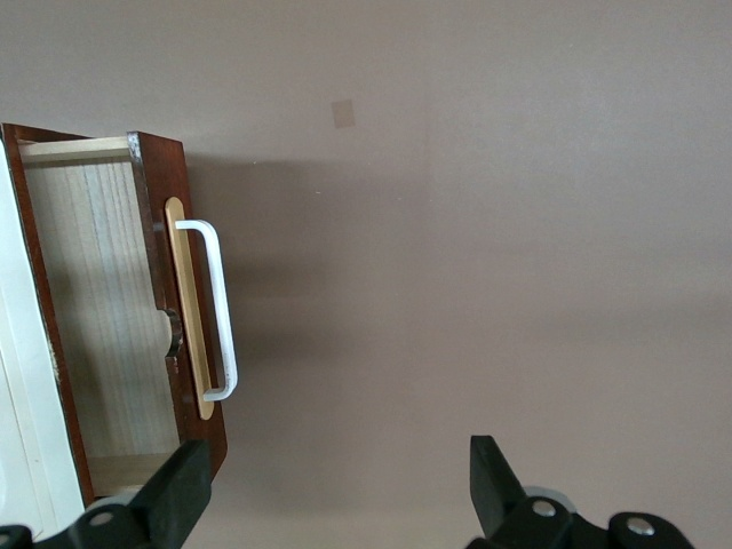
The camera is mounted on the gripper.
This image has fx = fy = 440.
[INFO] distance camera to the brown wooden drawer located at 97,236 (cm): 39.1
